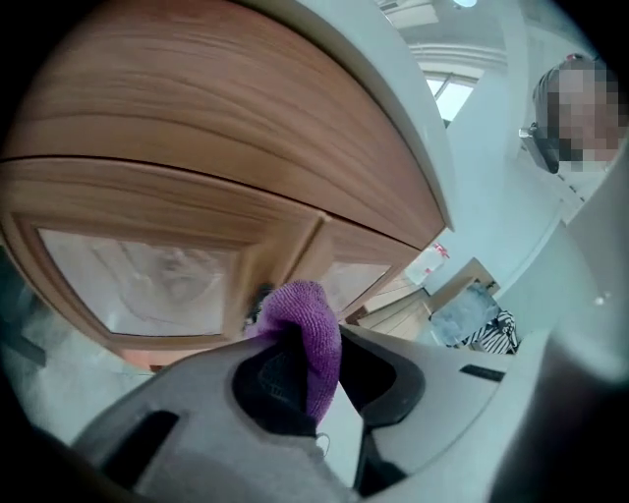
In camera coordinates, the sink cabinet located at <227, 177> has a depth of 0.06 meters.
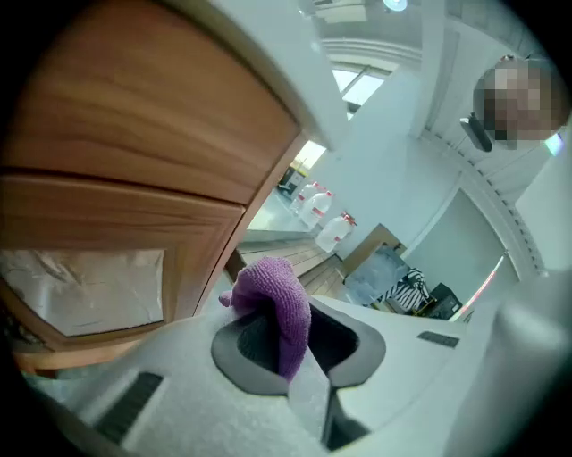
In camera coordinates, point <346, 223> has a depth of 1.68 meters.
